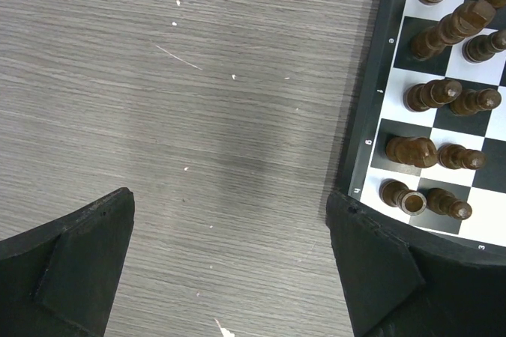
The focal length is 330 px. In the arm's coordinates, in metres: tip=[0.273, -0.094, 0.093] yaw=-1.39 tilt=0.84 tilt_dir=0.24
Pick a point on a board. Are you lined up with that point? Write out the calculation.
Board: pixel (504, 190)
Going straight down, the gripper lands at: (238, 180)
Offset right in the picture ≈ 0.165 m
Offset up in the picture ≈ -0.003 m
Picture right, in the arm's axes = (cos(yaw), sin(yaw)) = (cos(-1.39), sin(-1.39)) = (0.180, -0.984)
Picture up, in the arm's axes = (-sin(yaw), cos(yaw)) = (0.984, 0.180)
Move = offset right × picture right + offset up × picture up = 0.165 × (0.180, -0.984) + (-0.003) × (0.984, 0.180) = (0.027, -0.163) m
New position = tip + move = (0.273, -0.094) + (0.027, -0.163) = (0.300, -0.257) m
Distance to move = √(0.027² + (-0.163)²) = 0.165 m
Lined up (within 0.02 m)? 0.165 ≥ 0.02, so no
